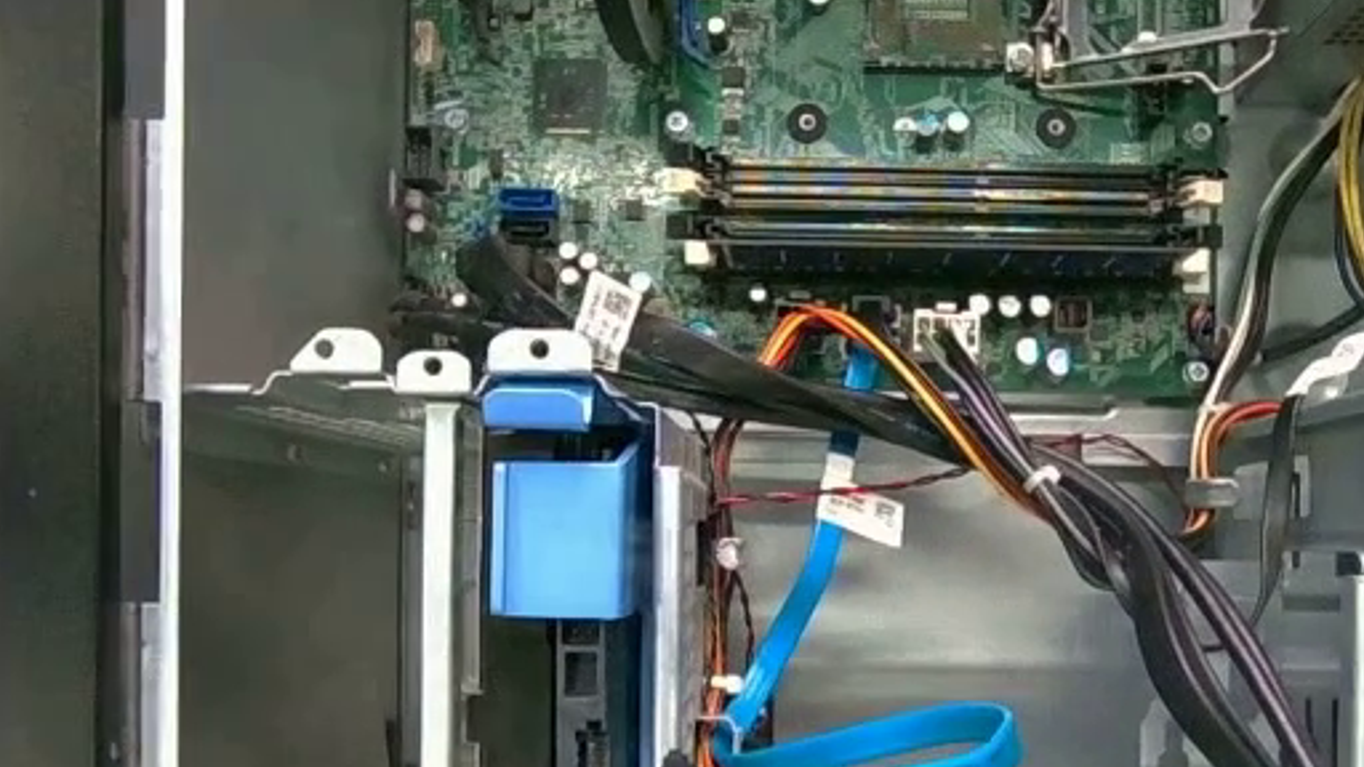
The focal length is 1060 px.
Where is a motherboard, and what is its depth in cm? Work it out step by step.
Position in the image: (811, 123)
Opposite edges: (410, 112), (1222, 152)
Span in pixels = sqrt((1222 - 410)^2 + (152 - 112)^2) = 813 px
Physical span ≈ 24.4 cm
Depth = focal length * physical span / span in pixels = 1060 * 24.4 / 813 = 31.8 cm
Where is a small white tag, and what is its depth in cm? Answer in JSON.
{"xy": [611, 304], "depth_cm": 24.4}
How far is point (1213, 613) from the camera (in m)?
0.24
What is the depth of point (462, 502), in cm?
18.4
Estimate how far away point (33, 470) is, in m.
0.16
